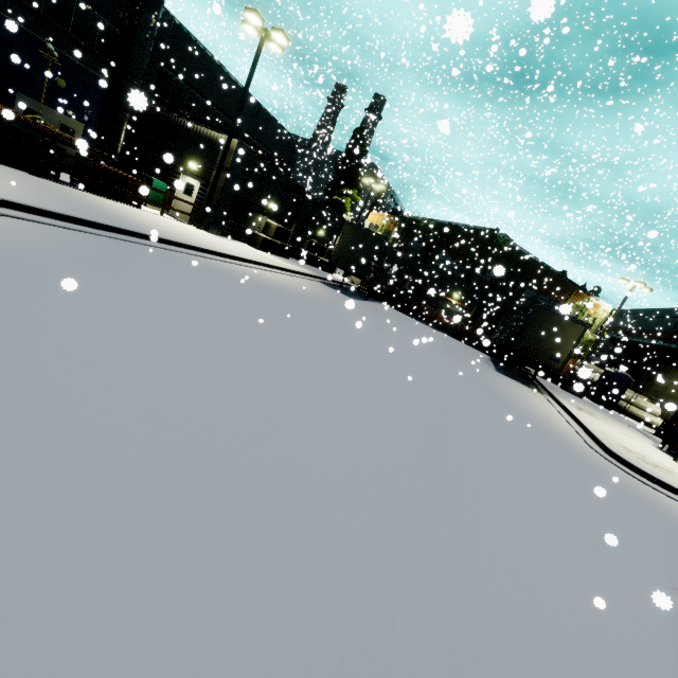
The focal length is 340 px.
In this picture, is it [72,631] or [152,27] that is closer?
[72,631]

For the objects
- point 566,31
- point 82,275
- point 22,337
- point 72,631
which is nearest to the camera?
point 72,631

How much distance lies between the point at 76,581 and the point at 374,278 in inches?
880

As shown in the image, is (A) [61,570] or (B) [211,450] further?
(B) [211,450]

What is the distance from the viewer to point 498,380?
15.9m

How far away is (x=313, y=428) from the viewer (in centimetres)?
454

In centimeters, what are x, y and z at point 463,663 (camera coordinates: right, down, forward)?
(89, 231, 241)

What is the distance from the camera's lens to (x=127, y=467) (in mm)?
2725

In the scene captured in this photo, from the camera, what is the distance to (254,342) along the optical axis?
663 centimetres

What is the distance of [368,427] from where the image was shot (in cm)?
527

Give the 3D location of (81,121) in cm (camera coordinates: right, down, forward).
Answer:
(-1383, -1167, 1817)

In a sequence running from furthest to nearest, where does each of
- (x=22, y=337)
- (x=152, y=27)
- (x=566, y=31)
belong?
(x=152, y=27), (x=566, y=31), (x=22, y=337)

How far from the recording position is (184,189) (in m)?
19.2

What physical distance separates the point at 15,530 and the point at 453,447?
18.8 ft

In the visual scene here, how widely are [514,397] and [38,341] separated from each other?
14374mm

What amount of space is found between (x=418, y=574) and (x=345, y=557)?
721 millimetres

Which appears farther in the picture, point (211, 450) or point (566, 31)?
point (566, 31)

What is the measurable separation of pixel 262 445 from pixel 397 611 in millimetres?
1961

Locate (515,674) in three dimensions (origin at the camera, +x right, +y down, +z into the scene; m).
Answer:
(1.31, 2.48, 2.51)

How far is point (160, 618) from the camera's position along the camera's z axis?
1.90 metres

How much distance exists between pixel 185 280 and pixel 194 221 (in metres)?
12.2

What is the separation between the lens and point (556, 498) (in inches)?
234

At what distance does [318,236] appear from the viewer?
97.5 feet
